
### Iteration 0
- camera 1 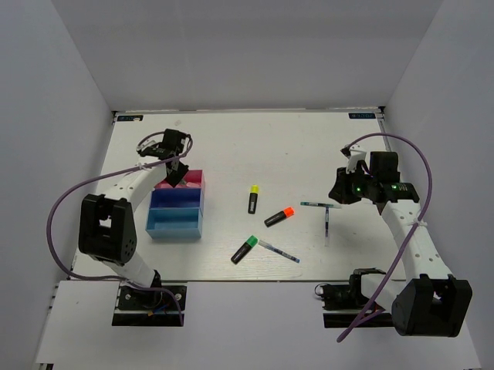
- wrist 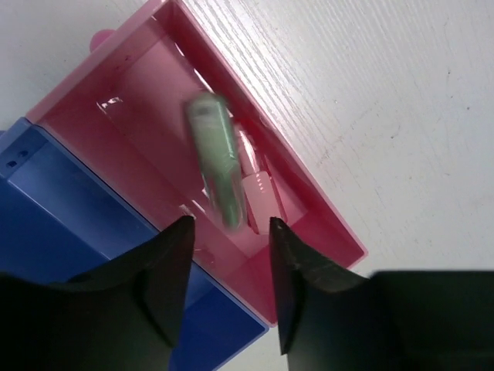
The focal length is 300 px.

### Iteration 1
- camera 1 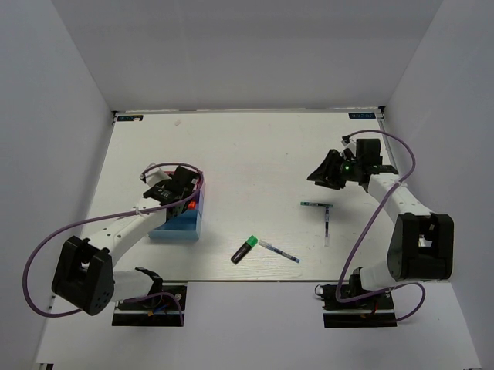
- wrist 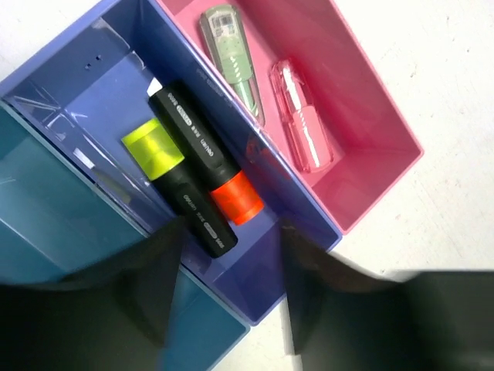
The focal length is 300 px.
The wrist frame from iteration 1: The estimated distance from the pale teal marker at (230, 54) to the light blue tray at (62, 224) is 6.2 inches.
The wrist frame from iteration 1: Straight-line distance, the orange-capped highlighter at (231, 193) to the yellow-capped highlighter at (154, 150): 2.3 inches.
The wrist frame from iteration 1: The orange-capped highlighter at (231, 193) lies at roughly 8.2 inches from the camera.
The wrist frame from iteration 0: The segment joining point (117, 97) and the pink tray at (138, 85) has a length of 0.6 inches.
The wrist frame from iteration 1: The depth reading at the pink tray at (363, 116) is 8.3 inches.
